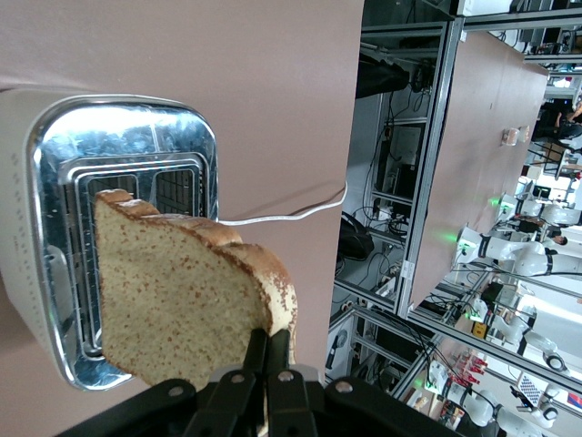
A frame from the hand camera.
**Question:** Can you see whether the chrome-topped cream toaster at (118, 147) or the surface at (517, 260) is farther from the camera?
**Answer:** the surface at (517, 260)

**Question:** How far does the camera sit from the light brown bread slice at (182, 301), in centimeters?
**Answer:** 17.2cm

**Question:** In this picture, how far from the camera is the surface at (420, 284), in centimeters?
**Answer:** 160.9cm

